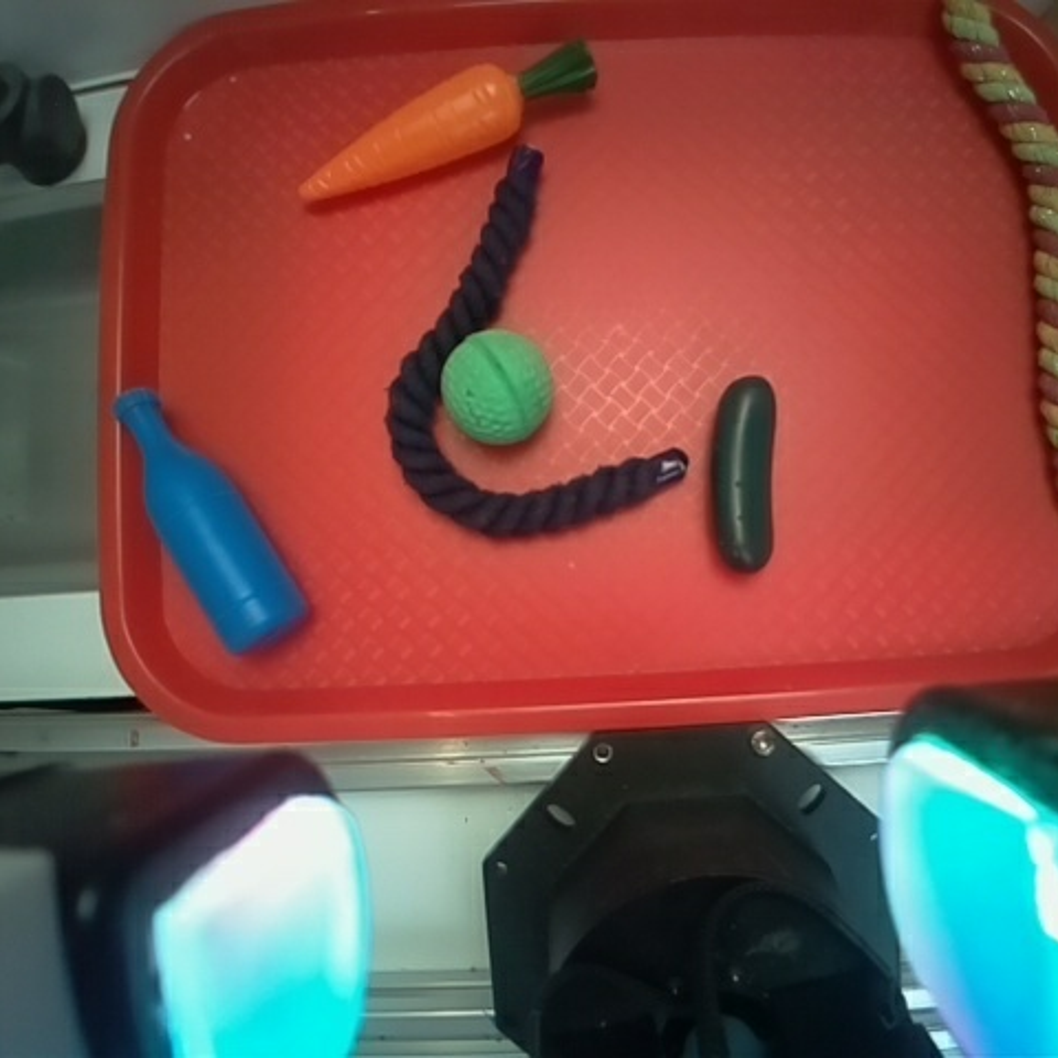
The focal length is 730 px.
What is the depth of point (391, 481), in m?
0.28
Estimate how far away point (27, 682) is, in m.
0.28
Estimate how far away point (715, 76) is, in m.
0.30
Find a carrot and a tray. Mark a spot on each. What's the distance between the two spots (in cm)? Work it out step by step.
Carrot: at (424, 128), depth: about 27.6 cm
Tray: at (843, 265), depth: about 29.8 cm
Offset across the image: about 17.5 cm
Depth offset = 29.8 - 27.6 = 2.2 cm
Distance = sqrt(offset across the image^2 + depth offset^2) = sqrt(17.5^2 + 2.2^2) = 17.6 cm
